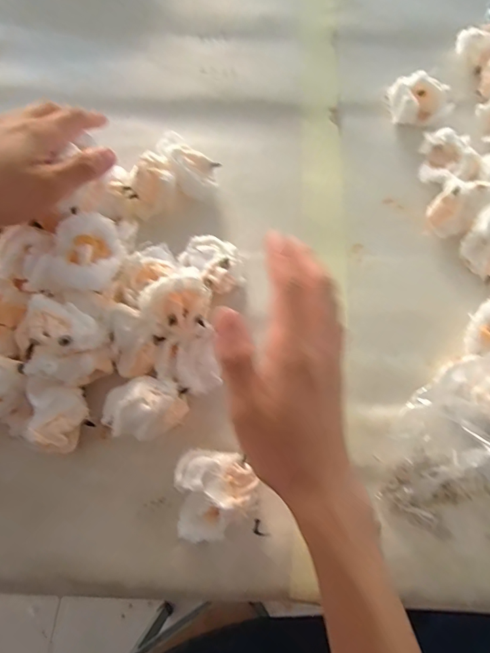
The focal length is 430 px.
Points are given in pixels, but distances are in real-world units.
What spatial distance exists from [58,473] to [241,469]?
0.482 feet

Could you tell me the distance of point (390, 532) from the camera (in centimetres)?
32.6

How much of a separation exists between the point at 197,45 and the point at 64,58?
155mm

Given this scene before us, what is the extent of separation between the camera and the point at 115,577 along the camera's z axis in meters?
0.317

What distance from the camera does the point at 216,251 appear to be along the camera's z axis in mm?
379

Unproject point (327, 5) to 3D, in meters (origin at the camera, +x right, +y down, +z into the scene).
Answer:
(0.099, -0.387, 0.520)

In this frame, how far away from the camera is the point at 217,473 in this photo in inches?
12.58

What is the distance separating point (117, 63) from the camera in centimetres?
50.1

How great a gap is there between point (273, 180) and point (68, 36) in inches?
12.56

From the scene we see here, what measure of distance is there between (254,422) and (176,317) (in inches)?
5.05

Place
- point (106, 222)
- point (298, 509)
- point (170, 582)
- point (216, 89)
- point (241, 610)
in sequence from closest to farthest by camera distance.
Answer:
point (298, 509) → point (170, 582) → point (106, 222) → point (216, 89) → point (241, 610)

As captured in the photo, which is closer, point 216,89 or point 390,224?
point 390,224

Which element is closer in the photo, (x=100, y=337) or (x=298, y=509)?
(x=298, y=509)

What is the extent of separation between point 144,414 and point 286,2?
1.684 ft

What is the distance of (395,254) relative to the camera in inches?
16.42

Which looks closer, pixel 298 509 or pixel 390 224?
pixel 298 509

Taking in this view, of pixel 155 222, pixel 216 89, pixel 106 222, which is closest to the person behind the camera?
pixel 106 222

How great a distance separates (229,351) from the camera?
9.98 inches

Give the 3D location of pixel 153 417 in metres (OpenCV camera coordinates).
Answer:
(-0.069, 0.069, 0.324)

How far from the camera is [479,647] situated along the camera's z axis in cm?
42.2

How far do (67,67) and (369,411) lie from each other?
1.643 ft

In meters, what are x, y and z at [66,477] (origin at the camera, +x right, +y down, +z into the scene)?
(-0.141, 0.120, 0.343)

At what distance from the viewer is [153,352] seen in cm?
35.2
